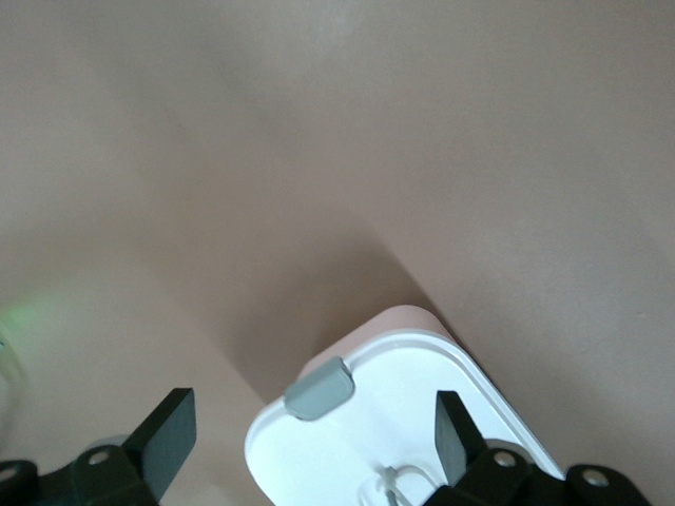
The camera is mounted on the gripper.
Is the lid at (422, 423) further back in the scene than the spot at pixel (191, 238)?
no
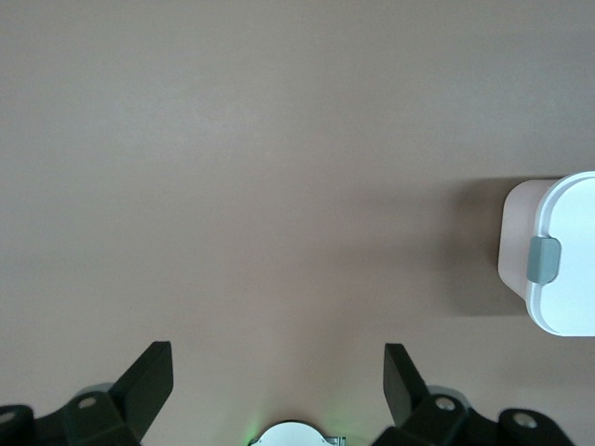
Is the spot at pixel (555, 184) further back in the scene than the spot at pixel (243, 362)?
no
